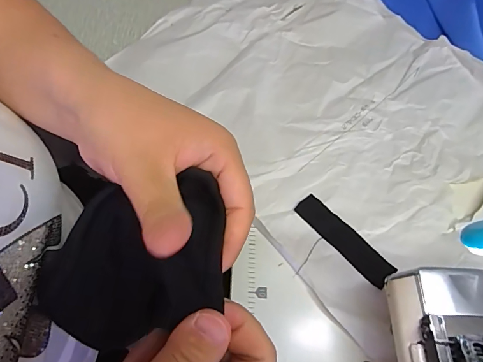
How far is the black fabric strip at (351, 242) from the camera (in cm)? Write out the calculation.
Endpoints: (300, 201), (385, 279)
Real size ≈ 12.4 cm
Size in pixels = √((385 − 300)² + (279 − 201)²) = 115 px
Focal length ≈ 360 px
Depth = focal length × real size ÷ size in pixels = 360 × 12.4 ÷ 115 = 38.8 cm
